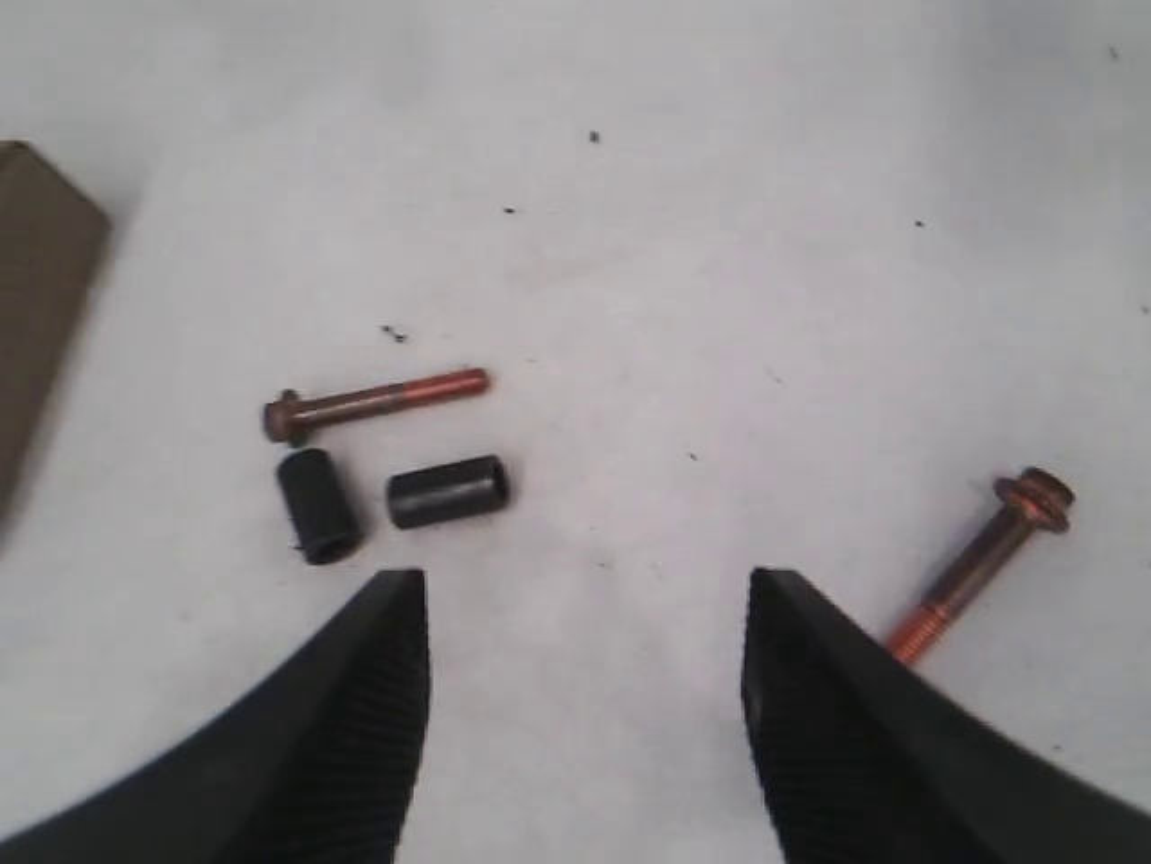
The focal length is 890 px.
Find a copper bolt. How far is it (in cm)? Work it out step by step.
Location: (290, 418)
Edges: (263, 421), (455, 399)
Apparent size = √((455 − 263)² + (421 − 399)²) = 193 px
Real size ≈ 6.3 cm
Depth = focal length × real size ÷ apparent size = 890 × 6.3 ÷ 193 = 29.1 cm
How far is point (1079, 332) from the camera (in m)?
0.262
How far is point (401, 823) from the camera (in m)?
0.106
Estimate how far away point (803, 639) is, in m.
0.095
